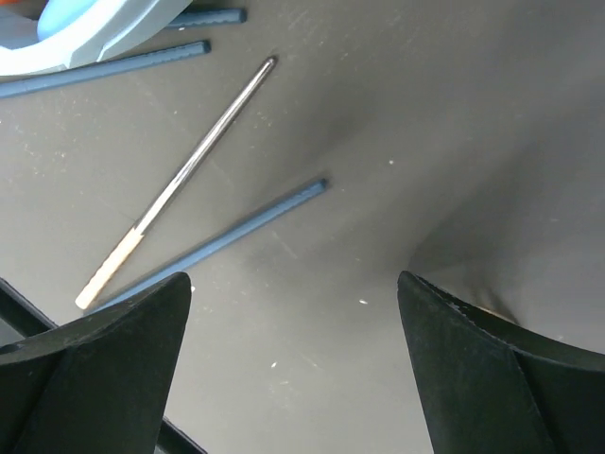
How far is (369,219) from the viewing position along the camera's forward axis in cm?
14.6

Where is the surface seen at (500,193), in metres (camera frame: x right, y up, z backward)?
(0.069, 0.013, -0.128)

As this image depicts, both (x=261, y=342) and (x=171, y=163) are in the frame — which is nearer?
(x=171, y=163)

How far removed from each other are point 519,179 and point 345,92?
6.5cm

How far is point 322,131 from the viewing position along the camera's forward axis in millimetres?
134

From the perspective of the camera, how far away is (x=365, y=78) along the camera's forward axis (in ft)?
0.397

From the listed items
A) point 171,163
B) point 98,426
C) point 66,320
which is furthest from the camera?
point 66,320

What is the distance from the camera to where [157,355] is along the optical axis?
0.372 ft

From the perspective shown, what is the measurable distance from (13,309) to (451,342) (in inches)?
11.49

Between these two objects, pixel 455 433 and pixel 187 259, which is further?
pixel 187 259

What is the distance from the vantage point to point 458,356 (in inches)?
3.71

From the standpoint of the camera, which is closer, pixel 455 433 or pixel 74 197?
pixel 455 433

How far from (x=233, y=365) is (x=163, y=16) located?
180mm

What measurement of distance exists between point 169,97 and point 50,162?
0.079m

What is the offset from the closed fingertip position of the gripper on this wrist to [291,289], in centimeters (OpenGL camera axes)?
(-0.1, -0.8, -2.6)

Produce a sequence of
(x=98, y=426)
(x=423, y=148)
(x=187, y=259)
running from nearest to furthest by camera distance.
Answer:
1. (x=98, y=426)
2. (x=423, y=148)
3. (x=187, y=259)

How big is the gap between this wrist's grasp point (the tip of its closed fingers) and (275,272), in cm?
2.5

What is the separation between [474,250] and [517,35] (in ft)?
0.239

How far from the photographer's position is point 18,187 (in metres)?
0.190

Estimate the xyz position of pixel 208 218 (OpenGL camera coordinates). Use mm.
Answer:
(-42, 5, -167)

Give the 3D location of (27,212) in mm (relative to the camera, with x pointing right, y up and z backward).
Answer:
(-148, 10, -198)

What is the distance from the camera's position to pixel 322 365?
0.196 m

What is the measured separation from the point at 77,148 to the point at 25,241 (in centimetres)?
8.4

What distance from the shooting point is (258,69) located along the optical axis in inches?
5.05

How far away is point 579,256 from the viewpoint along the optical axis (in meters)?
0.131

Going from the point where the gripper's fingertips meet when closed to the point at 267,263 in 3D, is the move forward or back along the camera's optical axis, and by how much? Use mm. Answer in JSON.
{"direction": "forward", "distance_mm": 22}

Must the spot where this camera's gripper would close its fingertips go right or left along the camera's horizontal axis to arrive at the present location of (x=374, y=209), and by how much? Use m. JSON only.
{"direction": "right", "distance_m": 0.032}
